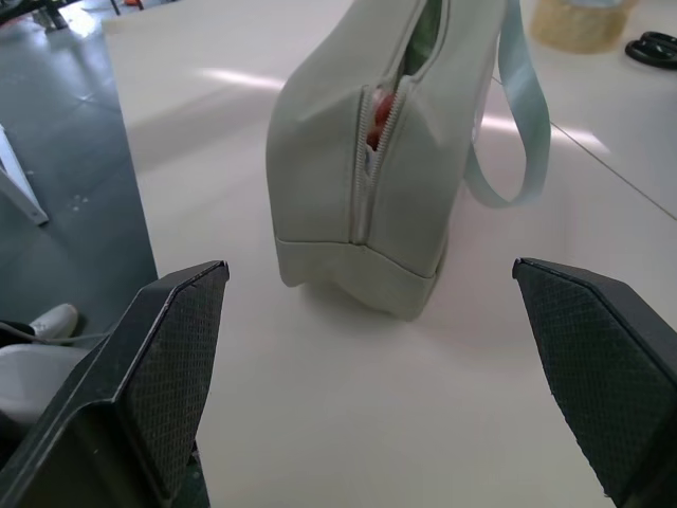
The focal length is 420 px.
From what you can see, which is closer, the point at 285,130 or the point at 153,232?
the point at 285,130

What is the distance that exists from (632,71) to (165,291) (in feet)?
1.82

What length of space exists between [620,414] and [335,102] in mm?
151

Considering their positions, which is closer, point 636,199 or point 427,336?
point 427,336

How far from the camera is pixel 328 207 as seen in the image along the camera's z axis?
20.2 centimetres

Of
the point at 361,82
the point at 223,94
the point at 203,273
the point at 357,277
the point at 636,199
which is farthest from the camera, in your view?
the point at 223,94

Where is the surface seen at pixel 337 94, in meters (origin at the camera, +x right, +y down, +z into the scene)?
(0.003, -0.068, 0.180)

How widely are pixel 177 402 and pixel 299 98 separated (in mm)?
151

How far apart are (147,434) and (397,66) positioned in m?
0.17

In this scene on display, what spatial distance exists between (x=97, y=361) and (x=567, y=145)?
1.377 feet

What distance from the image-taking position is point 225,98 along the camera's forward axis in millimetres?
444

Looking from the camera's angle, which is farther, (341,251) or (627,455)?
(341,251)

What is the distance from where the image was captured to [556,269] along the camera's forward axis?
0.287ft

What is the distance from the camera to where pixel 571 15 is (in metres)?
0.46

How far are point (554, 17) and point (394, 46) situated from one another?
15.81 inches

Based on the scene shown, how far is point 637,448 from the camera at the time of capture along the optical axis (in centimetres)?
6.2

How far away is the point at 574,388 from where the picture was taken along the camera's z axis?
0.255 feet

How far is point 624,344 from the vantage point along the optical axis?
6.5 centimetres

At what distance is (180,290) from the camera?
7.6cm

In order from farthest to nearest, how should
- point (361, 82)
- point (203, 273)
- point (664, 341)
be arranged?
point (361, 82)
point (203, 273)
point (664, 341)

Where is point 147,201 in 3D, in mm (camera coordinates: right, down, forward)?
(-161, -45, 365)

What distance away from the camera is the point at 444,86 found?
0.18 metres

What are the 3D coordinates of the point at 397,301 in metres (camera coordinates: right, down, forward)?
(0.036, 0.027, 0.233)
